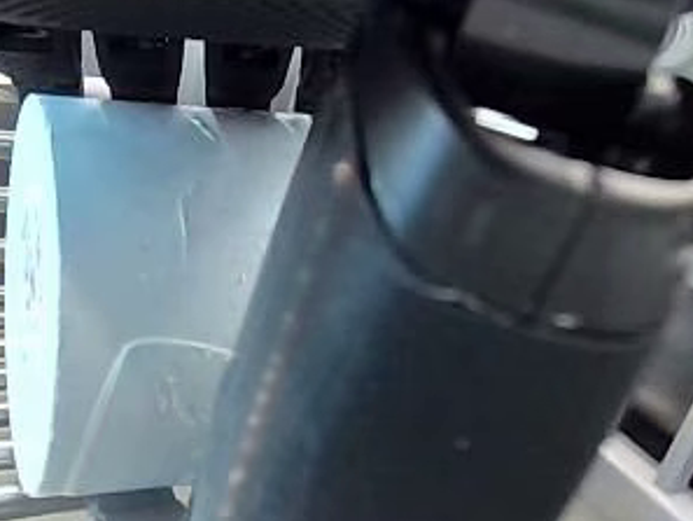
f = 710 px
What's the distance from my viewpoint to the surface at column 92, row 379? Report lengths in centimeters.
9.9 cm.
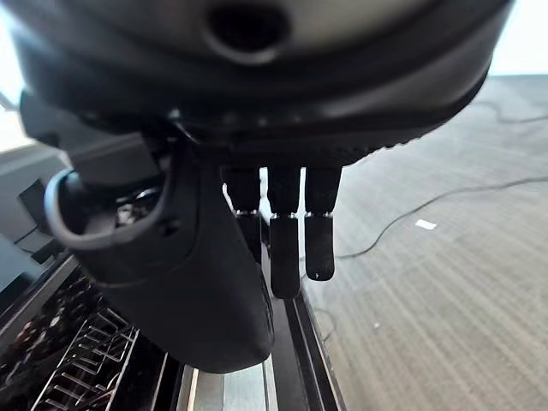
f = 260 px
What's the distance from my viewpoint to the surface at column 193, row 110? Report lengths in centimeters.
4.7 cm.
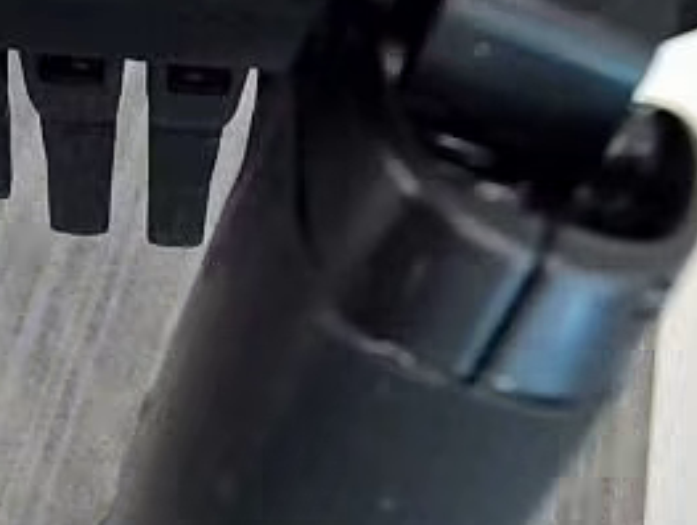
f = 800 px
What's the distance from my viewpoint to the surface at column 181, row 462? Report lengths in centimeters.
6.8 cm.
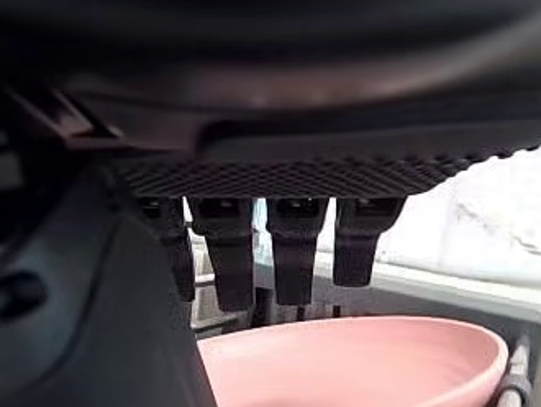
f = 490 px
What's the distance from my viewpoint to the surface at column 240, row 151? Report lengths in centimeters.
6.7 cm.
